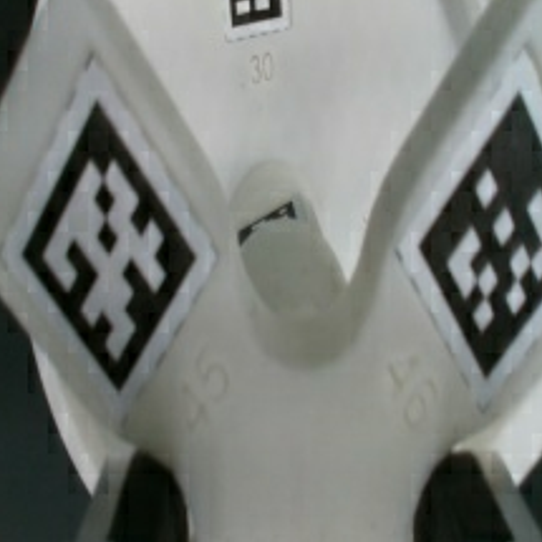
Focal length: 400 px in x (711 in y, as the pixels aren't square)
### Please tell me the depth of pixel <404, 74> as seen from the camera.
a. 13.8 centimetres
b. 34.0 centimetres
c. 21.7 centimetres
a. 13.8 centimetres

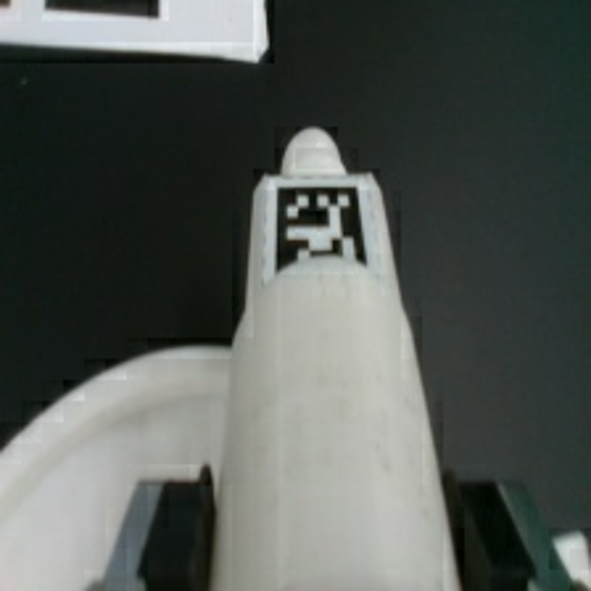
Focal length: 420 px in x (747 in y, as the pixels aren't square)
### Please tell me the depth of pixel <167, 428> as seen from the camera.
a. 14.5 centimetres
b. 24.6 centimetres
a. 14.5 centimetres

